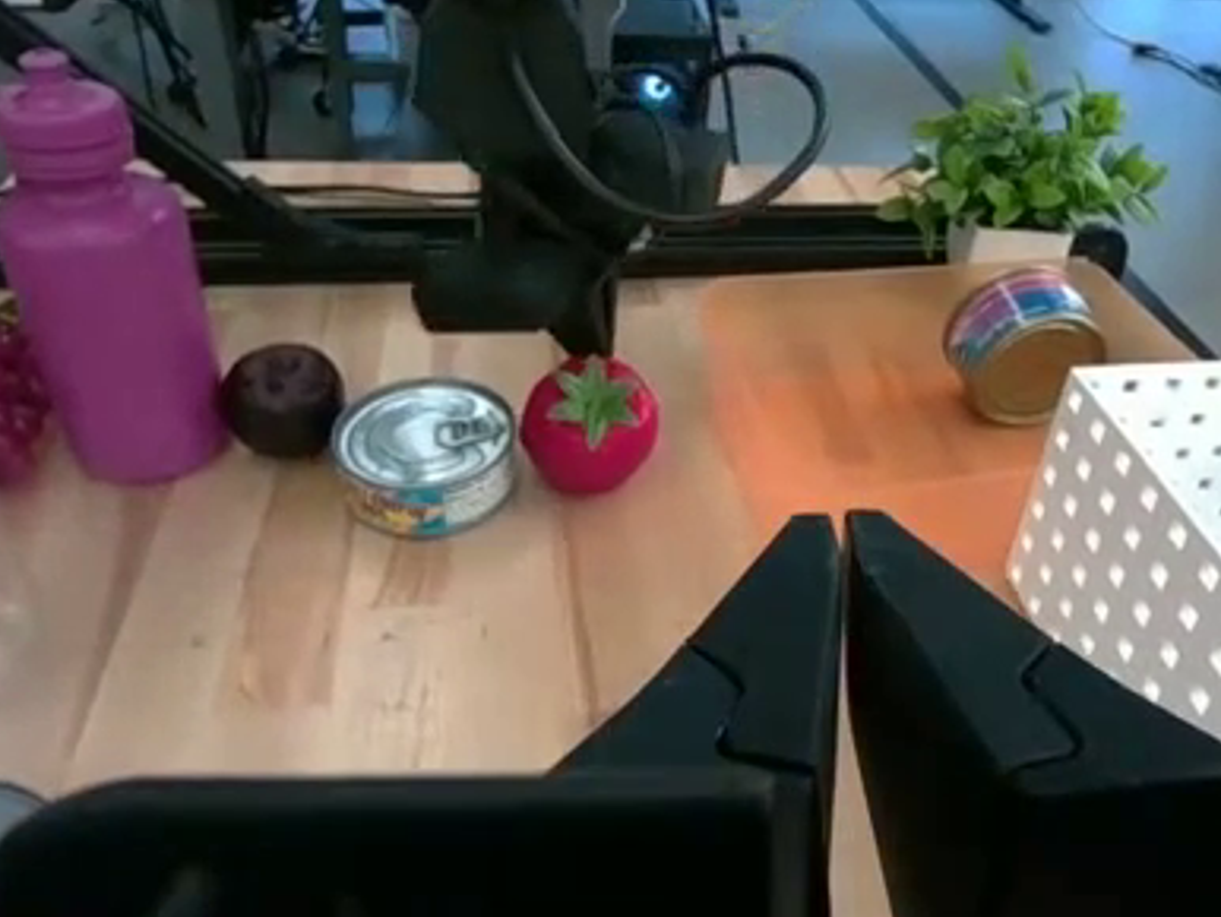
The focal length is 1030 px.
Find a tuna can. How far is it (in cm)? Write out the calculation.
Position in the image: (428, 453)
Edge pixels: (333, 458), (517, 458)
Apparent size = 517 - 333 = 184 px
Physical size: about 8.3 cm
Distance = focal length * physical size / apparent size = 1030 * 8.3 / 184 = 46.5 cm
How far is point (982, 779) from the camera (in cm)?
6.2
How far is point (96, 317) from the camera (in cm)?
43.9
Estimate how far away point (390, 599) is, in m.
0.448
